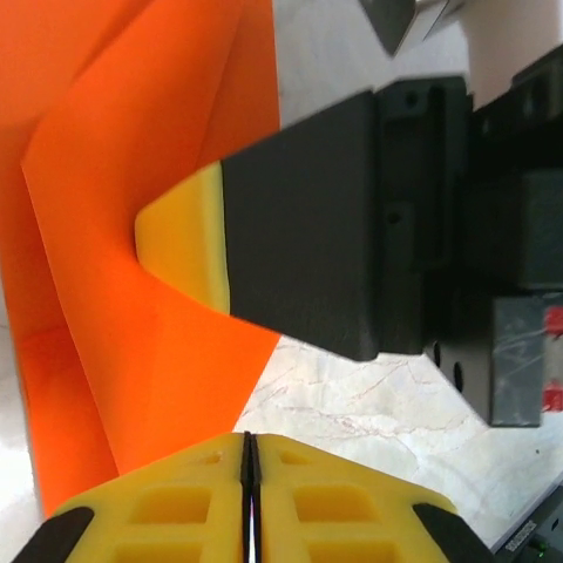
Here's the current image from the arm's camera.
Operator: Determine the displacement, expressed in the gripper frame, that brings the fingertips to the orange sheet at (119, 94). [cm] Roughly is fine. Reply in plain English.
Robot: For the jaws to reach the orange sheet at (119, 94), they need to travel 4 cm left, 6 cm up and 7 cm forward.
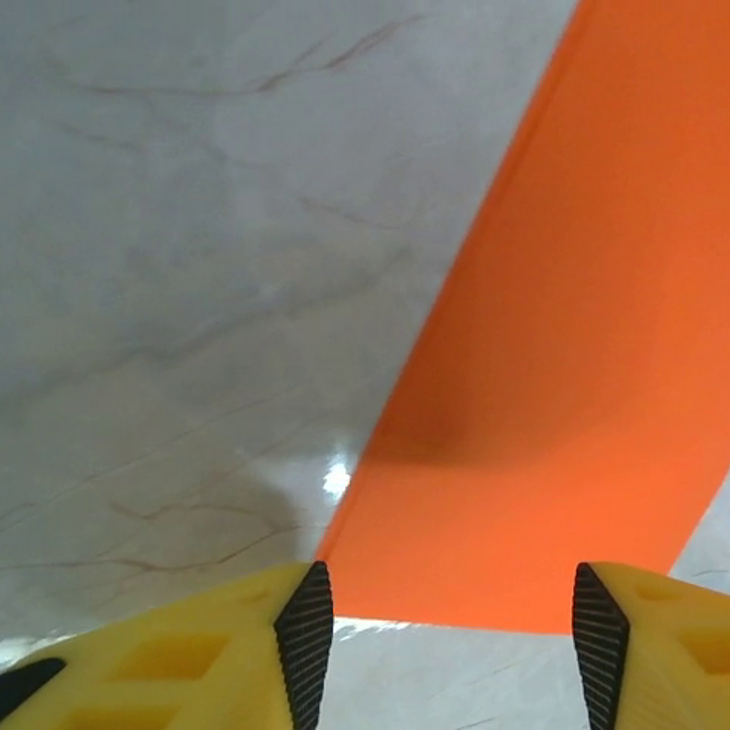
Operator: Determine the displacement, expressed in the gripper frame, that brings the fingertips to the orange sheet at (706, 158). [cm] Roughly is fine. Reply in plain English.
Robot: For the jaws to reach the orange sheet at (706, 158), they need to travel 5 cm right, 6 cm up and 4 cm forward.
